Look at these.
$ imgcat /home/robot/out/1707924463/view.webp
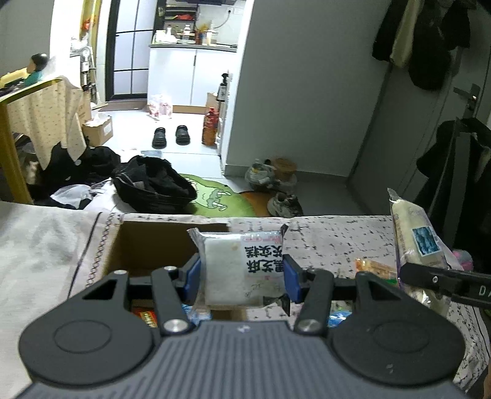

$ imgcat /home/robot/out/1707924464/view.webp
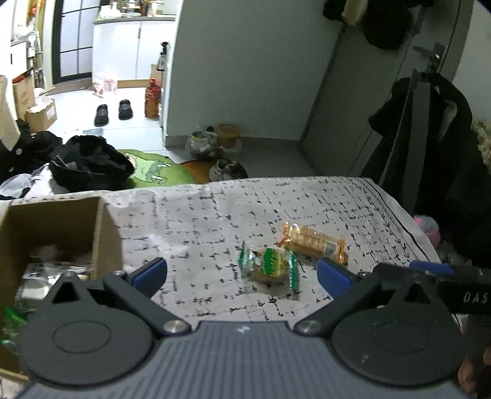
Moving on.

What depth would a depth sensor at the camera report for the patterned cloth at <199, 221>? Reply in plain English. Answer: 350mm from the camera.
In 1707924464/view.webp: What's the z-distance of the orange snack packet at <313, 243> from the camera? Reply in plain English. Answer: Depth: 331mm.
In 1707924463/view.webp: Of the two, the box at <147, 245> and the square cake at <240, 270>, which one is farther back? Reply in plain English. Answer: The box is farther.
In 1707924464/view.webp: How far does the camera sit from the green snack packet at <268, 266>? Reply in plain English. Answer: 295mm.
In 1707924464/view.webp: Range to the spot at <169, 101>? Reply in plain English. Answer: Close to 1112mm.
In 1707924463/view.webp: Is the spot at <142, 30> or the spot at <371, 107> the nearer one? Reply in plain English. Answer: The spot at <371, 107> sits closer.
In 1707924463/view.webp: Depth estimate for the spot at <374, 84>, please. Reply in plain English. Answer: 1130mm.
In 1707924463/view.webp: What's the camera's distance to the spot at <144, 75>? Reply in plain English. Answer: Around 2318mm.
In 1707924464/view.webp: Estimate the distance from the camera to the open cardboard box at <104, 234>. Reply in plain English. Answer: 202mm or so.
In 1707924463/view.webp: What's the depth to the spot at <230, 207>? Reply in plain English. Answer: Somewhere near 1187mm.
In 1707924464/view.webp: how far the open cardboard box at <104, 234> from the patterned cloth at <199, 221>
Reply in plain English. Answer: Somewhere around 166mm.
